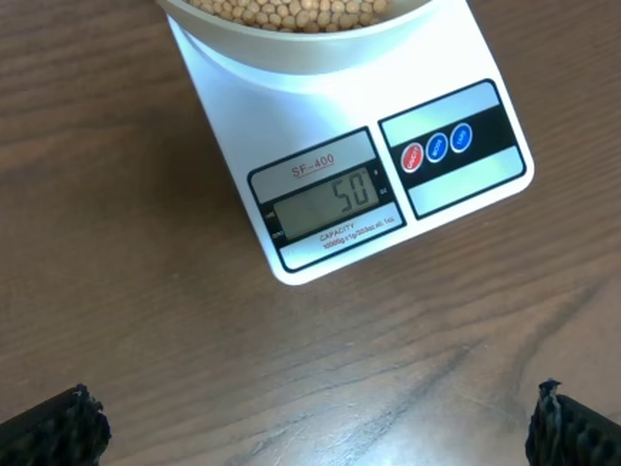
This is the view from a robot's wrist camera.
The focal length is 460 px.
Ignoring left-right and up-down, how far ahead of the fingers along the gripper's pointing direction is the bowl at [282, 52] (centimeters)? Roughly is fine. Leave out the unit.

11

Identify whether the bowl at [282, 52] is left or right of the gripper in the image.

left

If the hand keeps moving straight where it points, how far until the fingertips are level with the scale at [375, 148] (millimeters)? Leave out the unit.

167

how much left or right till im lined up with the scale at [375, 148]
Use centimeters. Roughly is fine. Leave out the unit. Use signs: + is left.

-3

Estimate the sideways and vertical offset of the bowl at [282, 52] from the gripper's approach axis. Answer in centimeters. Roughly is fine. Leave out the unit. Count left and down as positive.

(1, -7)

